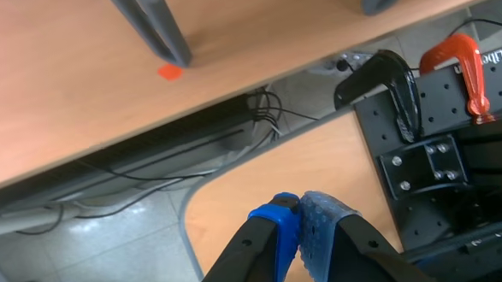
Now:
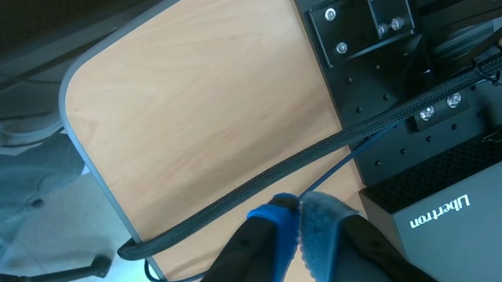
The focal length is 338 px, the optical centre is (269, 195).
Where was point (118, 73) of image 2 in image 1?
[228, 193]
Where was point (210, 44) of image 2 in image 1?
[301, 176]
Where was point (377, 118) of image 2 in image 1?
[435, 244]
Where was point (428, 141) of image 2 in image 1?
[477, 261]
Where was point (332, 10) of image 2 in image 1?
[398, 158]
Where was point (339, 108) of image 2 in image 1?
[400, 230]
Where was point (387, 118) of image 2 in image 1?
[444, 245]
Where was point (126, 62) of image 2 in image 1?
[235, 186]
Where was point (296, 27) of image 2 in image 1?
[368, 166]
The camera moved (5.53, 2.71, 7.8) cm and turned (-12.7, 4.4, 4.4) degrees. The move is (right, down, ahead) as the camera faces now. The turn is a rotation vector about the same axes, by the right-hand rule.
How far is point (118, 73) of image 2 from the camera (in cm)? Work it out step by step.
In image 1: (228, 193)
Lens distortion: small
With the camera's turn undone = (228, 193) rotated by (12.7, -4.4, -4.4) degrees = (197, 121)
Shift in x = 197 − 118 = 79 px
Pixels from centre = 197 − 269 = -72 px
Depth = (focal length × move right − pixels from centre × move ahead) / shift = (338 × 5.53 − (-72) × 7.8) / 79 = (1869.14 − (-561.6)) / 79 = 2430.74 / 79 = 30.8 cm
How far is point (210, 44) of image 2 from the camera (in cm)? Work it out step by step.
In image 1: (301, 176)
Lens distortion: small
With the camera's turn undone = (301, 176) rotated by (12.7, -4.4, -4.4) degrees = (271, 97)
Shift in x = 271 − 210 = 61 px
Pixels from centre = 271 − 269 = 2 px
Depth = (focal length × move right − pixels from centre × move ahead) / shift = (338 × 5.53 − 2 × 7.8) / 61 = (1869.14 − 15.6) / 61 = 1853.54 / 61 = 30.4 cm
